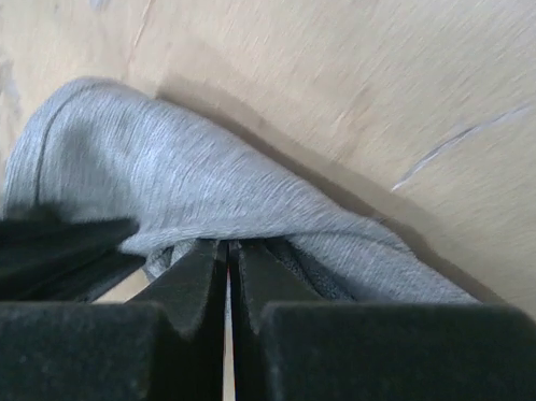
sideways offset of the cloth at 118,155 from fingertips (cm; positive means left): 3.4
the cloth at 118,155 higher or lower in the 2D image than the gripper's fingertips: higher
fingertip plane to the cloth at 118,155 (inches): 0.6
